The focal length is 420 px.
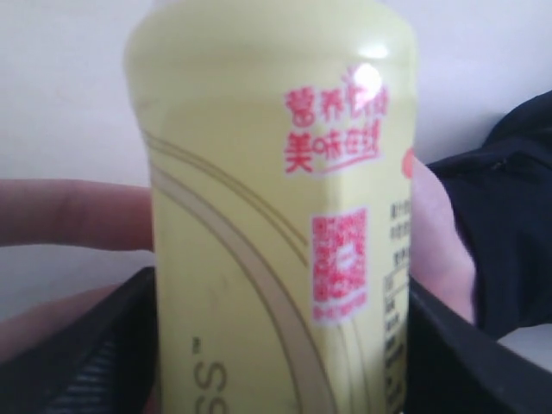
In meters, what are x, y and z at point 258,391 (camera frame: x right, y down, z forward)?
(-0.003, 0.037, 0.078)

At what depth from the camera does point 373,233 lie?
0.079 m

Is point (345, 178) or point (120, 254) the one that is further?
point (120, 254)

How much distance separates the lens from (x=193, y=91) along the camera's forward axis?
0.245ft

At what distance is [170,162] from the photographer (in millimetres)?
79

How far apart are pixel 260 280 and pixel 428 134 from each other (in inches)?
8.67

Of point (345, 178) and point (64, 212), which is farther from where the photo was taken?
point (64, 212)

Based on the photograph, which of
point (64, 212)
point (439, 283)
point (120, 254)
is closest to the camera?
point (64, 212)

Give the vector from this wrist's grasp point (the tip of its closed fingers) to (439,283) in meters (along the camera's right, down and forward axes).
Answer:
(0.059, 0.004, 0.039)

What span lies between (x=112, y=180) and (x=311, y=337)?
14.9cm

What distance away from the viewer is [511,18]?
313 millimetres

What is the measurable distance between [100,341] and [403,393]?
64 mm

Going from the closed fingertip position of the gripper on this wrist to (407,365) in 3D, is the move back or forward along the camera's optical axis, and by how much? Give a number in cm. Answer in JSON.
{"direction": "back", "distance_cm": 2.2}

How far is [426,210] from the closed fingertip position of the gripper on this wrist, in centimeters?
7.2

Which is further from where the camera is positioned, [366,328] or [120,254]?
[120,254]

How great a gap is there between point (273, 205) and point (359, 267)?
0.065 ft

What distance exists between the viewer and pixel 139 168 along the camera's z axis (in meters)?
0.202

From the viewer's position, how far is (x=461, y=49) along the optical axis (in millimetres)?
290

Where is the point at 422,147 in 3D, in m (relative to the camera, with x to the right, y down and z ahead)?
(0.091, -0.025, 0.263)

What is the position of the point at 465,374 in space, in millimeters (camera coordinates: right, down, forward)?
(32, 32, 73)

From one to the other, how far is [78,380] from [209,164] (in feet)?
0.133

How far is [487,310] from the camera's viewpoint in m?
0.163

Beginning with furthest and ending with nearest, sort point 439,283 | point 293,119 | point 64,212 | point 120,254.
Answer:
point 120,254
point 439,283
point 64,212
point 293,119

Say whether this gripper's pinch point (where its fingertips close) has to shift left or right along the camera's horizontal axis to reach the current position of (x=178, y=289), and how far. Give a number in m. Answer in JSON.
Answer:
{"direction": "left", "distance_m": 0.020}

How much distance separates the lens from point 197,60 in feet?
0.240

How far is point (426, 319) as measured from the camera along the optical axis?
0.296 ft
